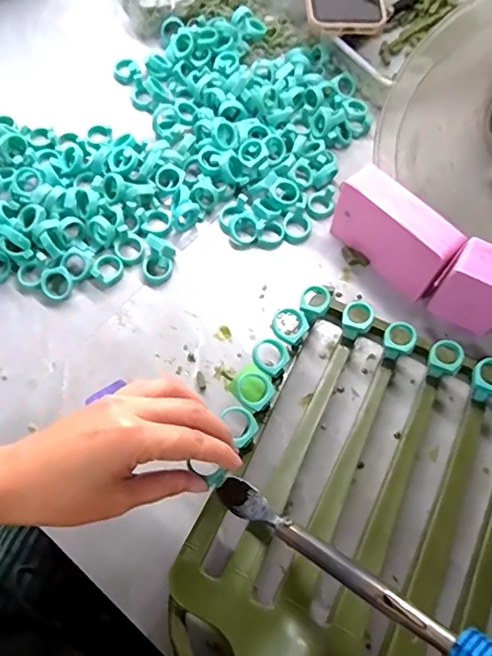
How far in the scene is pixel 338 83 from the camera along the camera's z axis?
59.0 centimetres

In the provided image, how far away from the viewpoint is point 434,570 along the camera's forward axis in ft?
1.188

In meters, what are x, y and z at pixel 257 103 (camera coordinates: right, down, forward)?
(0.010, -0.226, 0.550)

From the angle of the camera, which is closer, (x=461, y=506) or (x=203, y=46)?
(x=461, y=506)

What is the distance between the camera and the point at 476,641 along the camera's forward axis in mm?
236

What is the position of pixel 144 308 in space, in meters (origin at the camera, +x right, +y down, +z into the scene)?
(-0.094, -0.017, 0.469)

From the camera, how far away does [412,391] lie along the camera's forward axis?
1.448 ft

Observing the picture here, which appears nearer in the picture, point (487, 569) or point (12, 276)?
point (487, 569)

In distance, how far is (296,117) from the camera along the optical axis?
22.64 inches

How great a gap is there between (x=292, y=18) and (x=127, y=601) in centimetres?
65.2

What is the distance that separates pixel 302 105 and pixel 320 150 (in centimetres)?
7.1

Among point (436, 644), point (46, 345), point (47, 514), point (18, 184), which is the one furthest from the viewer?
point (18, 184)

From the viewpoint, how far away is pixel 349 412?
433 mm

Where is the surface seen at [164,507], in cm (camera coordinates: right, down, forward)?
(-6.4, 14.1, 39.0)

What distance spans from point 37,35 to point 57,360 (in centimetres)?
42.2

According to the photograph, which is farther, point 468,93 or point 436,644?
point 468,93

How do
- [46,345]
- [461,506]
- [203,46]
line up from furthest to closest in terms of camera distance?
[203,46], [46,345], [461,506]

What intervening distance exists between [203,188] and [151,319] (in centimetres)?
14.2

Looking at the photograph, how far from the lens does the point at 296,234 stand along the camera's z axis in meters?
0.510

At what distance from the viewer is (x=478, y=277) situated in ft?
1.380

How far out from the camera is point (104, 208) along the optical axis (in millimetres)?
494

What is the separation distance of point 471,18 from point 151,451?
1.194 feet

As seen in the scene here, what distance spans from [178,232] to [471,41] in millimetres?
274
